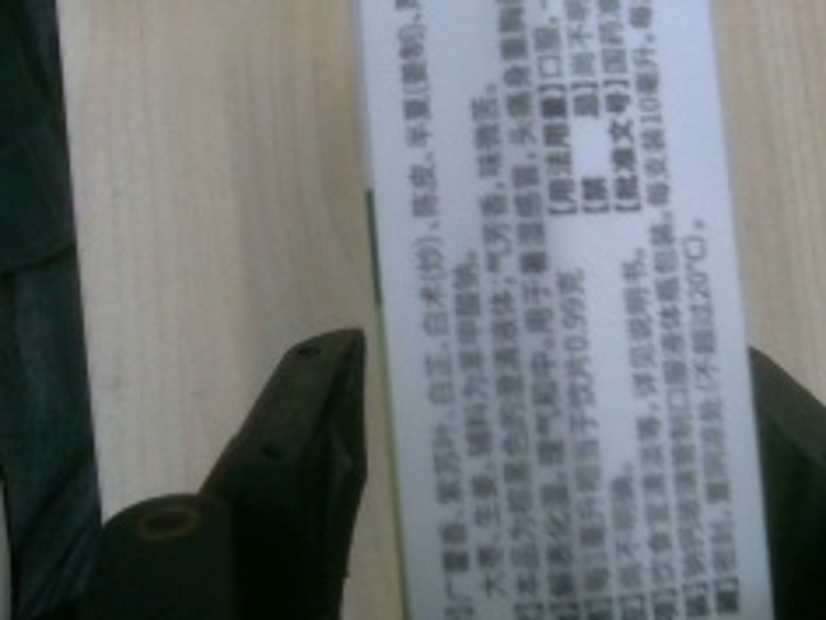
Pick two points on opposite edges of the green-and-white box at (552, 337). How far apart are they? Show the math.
Real size ≈ 2.3 cm
Edge pixels: (385, 351), (745, 321)
Size in pixels = √((745 − 385)² + (351 − 321)²) = 361 px
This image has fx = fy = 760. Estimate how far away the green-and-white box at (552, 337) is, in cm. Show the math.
Depth = focal length × real size ÷ size in pixels = 760 × 2.3 ÷ 361 = 4.8 cm
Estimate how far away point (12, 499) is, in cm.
23.4
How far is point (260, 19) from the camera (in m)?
0.15
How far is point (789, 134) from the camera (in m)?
0.15
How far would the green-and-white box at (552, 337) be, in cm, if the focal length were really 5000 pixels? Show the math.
Depth = focal length × real size ÷ size in pixels = 5000 × 2.3 ÷ 361 = 31.9 cm
